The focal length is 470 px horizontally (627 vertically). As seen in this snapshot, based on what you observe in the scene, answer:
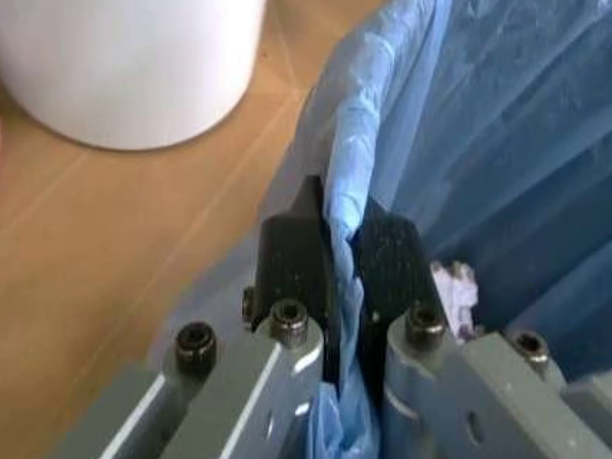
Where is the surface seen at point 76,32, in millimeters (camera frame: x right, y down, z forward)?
(-221, -142, 432)

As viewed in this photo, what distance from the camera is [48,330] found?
0.434 meters

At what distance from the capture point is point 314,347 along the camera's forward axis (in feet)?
0.295

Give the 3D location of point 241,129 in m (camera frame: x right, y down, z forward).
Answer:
(-0.085, -0.099, 0.607)

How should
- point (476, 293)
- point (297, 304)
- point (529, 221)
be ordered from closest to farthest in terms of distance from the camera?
1. point (297, 304)
2. point (529, 221)
3. point (476, 293)

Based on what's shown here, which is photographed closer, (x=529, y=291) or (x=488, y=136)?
(x=488, y=136)

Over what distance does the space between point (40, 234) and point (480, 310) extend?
1.393 feet

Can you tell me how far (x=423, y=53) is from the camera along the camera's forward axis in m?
0.159

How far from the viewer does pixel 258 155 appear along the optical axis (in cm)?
59.5

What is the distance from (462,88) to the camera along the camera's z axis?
19.6cm

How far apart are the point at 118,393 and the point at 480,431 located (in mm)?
63

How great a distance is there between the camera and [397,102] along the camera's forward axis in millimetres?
173

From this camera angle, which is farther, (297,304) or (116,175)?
(116,175)

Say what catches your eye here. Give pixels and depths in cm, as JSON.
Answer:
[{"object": "bin", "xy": [552, 102], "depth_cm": 20.5}]

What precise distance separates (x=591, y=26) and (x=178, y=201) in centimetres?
44.0

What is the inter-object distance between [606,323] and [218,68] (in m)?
0.418

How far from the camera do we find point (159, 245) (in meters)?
0.503

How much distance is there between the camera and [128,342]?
1.473 ft
